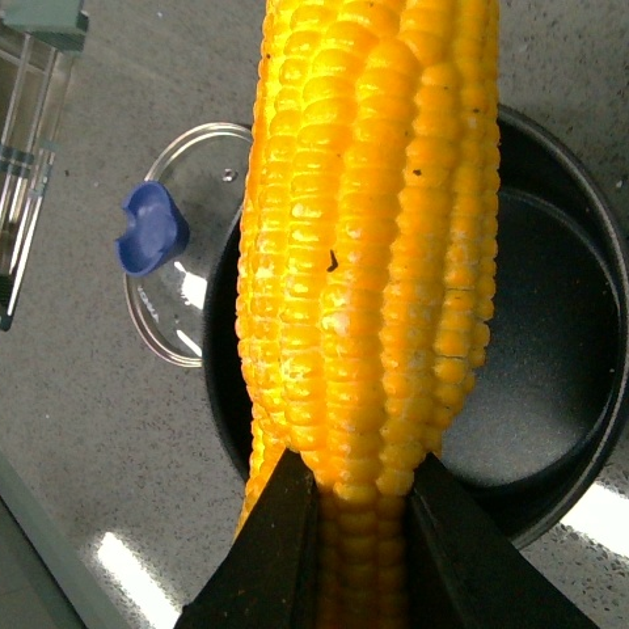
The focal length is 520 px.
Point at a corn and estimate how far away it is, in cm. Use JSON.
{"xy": [366, 287], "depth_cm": 8.0}
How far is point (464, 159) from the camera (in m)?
0.083
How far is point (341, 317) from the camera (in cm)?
8.0
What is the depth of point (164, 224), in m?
0.318
